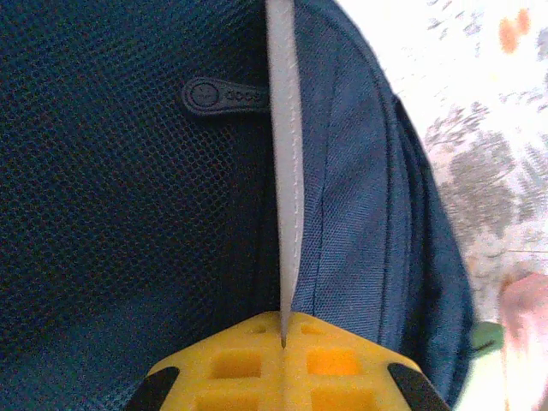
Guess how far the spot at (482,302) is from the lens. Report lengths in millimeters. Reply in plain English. Approximately 309 mm.
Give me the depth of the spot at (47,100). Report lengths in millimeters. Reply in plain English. That's 88 mm.
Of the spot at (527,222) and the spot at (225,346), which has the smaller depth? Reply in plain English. The spot at (225,346), by the look of it.
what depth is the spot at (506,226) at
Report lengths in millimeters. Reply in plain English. 332 mm or so.
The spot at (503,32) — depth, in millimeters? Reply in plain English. It's 334 mm away.
